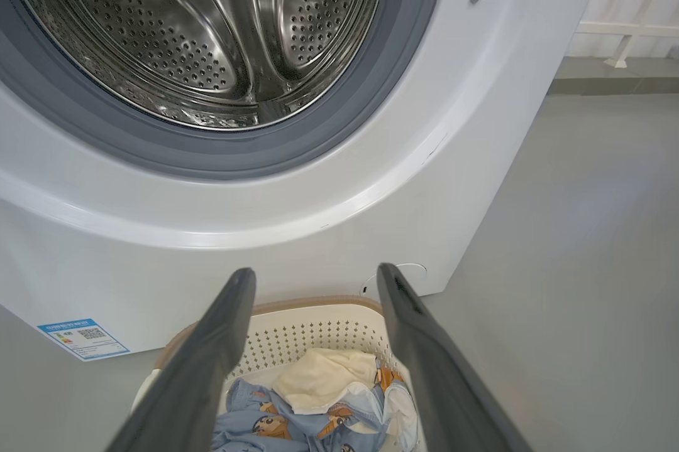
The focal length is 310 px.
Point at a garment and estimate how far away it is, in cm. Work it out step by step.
Pixel: (310, 385)
Edge pixels: (283, 398), (368, 354)
Span in the image = √((368 − 283)² + (398 − 354)²) = 96 px
True span ≈ 12.1 cm
Distance = focal length × true span / span in the image = 310 × 12.1 / 96 = 39.1 cm
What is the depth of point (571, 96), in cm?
114.2
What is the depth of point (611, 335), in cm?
46.4
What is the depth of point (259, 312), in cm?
36.0
